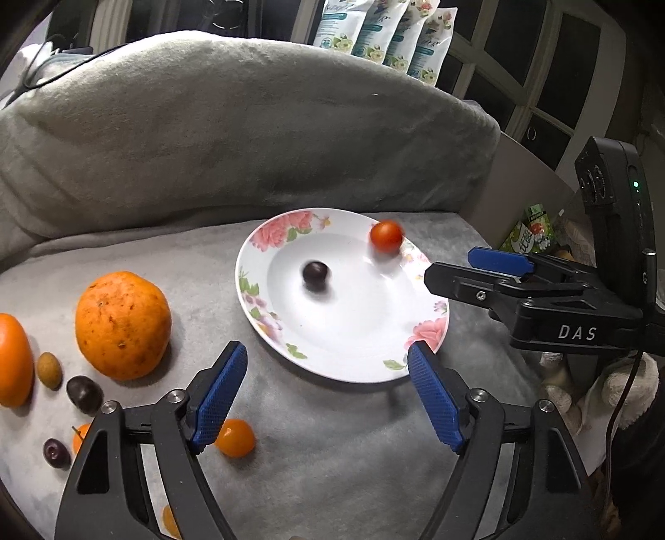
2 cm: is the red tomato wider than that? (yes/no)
yes
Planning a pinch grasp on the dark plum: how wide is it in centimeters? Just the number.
2.1
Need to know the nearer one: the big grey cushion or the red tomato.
big grey cushion
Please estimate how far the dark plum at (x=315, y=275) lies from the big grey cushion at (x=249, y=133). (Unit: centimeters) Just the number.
13.8
